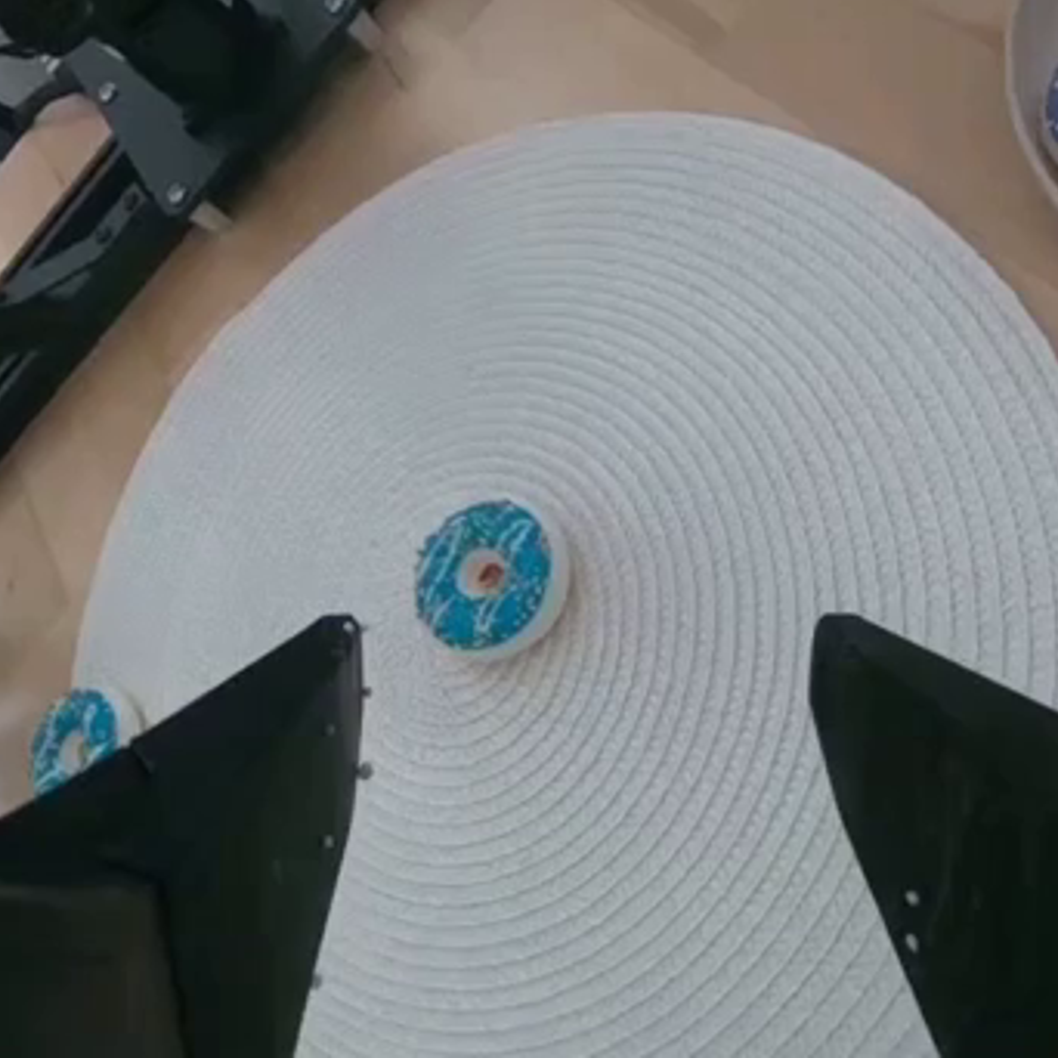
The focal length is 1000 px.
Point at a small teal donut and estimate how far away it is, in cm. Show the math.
Pixel: (493, 576)
Edges: (493, 502), (493, 657)
Apparent span = 657 - 502 = 155 px
True span ≈ 4.7 cm
Distance from the camera = focal length × true span / apparent span = 1000 × 4.7 / 155 = 30.3 cm
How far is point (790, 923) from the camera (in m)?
0.244
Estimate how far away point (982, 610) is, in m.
0.243
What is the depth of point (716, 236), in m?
0.314
